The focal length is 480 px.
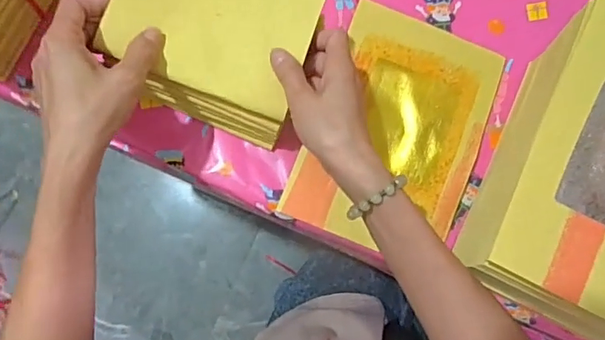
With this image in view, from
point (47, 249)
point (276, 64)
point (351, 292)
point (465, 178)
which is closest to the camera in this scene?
point (47, 249)

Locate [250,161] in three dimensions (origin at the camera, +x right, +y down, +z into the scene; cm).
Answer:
(-4.8, -0.8, 46.5)

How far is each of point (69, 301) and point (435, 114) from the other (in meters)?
0.347

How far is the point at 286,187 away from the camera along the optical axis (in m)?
0.456

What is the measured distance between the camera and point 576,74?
1.157 ft

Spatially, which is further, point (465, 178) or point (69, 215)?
point (465, 178)

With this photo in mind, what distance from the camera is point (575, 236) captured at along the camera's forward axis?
330 millimetres

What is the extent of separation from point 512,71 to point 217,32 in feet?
0.968

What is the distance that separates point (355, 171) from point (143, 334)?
0.983 metres

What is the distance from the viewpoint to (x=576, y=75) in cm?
35.3

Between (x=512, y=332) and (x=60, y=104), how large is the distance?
352mm

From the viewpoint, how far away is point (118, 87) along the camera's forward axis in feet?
1.156

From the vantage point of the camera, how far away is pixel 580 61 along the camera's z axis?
0.352 m

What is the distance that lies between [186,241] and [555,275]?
98.7 cm

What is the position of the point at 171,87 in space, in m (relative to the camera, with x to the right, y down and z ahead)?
(-0.111, -0.070, 0.424)

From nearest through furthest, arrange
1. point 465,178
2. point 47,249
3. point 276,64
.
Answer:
point 47,249
point 276,64
point 465,178

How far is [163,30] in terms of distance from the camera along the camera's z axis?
40.5cm

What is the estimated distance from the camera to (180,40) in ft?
1.331

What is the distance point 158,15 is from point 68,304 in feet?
0.755

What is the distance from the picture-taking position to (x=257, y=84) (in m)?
0.404

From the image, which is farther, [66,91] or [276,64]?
[276,64]

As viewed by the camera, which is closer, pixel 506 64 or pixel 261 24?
pixel 261 24

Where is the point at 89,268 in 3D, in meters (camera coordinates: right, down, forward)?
(-0.155, 0.073, 0.366)
